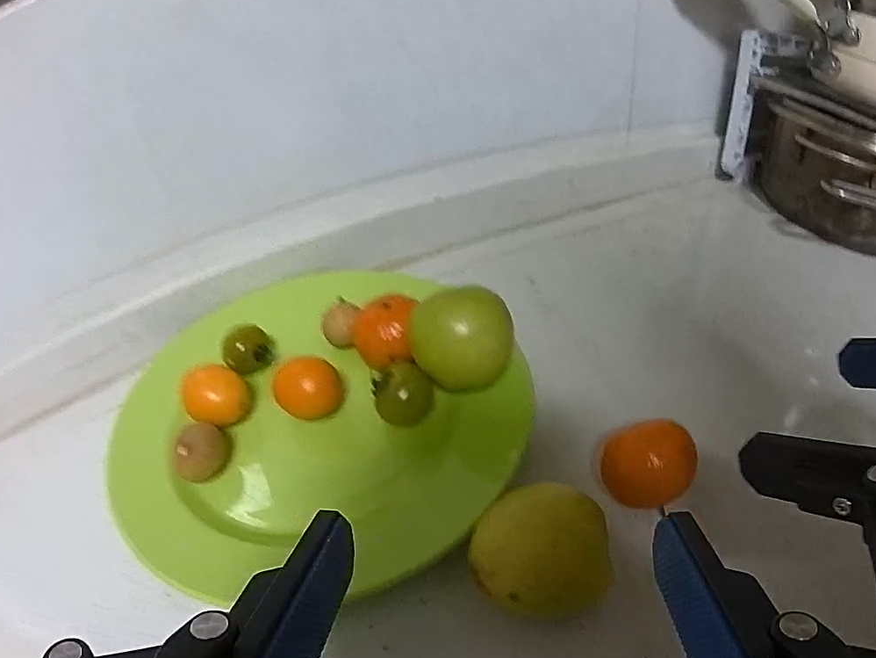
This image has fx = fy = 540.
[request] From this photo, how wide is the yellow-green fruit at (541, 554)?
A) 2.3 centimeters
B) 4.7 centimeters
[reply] B)
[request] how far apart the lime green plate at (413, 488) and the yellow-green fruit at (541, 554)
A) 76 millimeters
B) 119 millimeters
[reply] A)
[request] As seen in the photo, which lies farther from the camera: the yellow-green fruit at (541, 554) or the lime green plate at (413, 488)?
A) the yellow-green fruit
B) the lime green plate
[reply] B)
